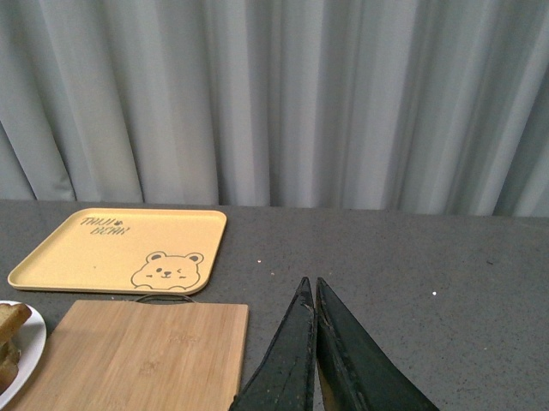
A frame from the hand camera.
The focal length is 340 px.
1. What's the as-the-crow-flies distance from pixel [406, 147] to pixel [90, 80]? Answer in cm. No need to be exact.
59 cm.
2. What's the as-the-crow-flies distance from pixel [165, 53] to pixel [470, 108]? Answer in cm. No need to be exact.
54 cm.
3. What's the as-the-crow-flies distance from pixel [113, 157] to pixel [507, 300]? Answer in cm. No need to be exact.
72 cm.
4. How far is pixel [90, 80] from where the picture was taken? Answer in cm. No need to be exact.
59 cm.
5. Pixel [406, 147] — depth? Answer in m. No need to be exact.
0.67 m.
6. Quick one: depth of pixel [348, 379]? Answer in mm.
64 mm.
